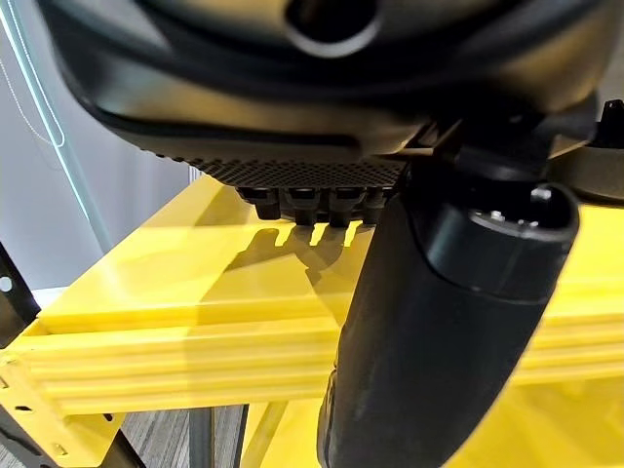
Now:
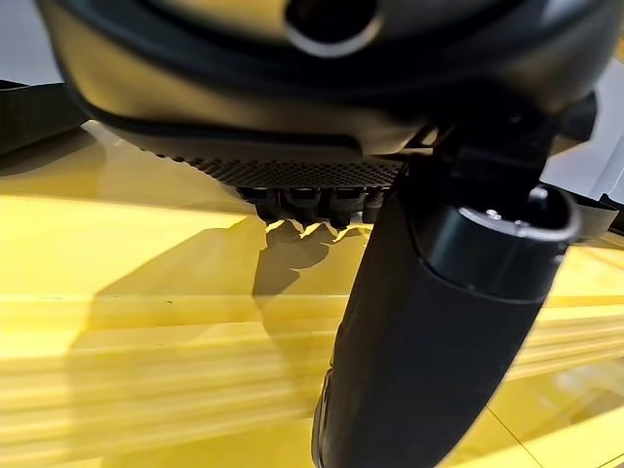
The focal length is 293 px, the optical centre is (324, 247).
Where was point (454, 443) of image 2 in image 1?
on the gripper
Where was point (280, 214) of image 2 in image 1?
on the gripper
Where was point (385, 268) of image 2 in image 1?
on the gripper
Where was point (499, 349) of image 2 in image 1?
on the gripper
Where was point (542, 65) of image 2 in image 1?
on the gripper
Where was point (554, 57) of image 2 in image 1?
on the gripper
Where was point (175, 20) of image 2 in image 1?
on the gripper
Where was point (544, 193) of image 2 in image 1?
on the gripper
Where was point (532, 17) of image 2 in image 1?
on the gripper
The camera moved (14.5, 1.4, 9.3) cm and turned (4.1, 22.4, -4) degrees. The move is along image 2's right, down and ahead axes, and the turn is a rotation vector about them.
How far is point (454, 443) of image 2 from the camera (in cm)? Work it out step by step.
Same point in image 1: it moves with the camera, so can't triangulate
Depth by eye ≈ 6.8 cm
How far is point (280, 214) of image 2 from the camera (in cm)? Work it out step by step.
Same point in image 1: it moves with the camera, so can't triangulate
Depth by eye ≈ 12.3 cm
